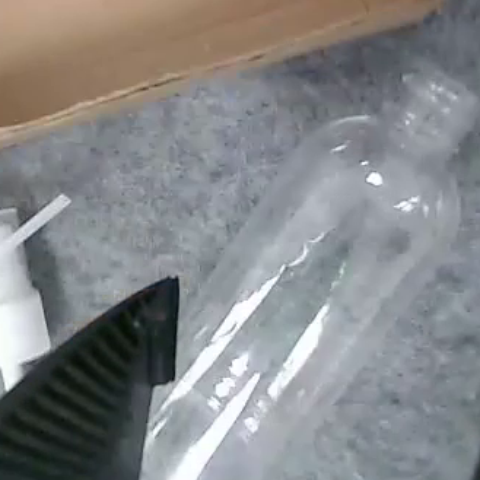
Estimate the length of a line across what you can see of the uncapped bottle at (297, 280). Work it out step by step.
Real size ~ 4.8 cm
Endpoints: (235, 238), (381, 338)
Apparent size = sqrt((381 - 235)**2 + (338 - 238)**2) = 177 px
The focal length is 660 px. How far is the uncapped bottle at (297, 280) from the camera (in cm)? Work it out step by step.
Distance = focal length * real size / apparent size = 660 * 4.8 / 177 = 17.9 cm
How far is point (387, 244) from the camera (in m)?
0.174
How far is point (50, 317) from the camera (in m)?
0.197
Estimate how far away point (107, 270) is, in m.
0.191
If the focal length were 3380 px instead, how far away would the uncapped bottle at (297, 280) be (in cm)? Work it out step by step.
Distance = focal length * real size / apparent size = 3380 * 4.8 / 177 = 91.7 cm
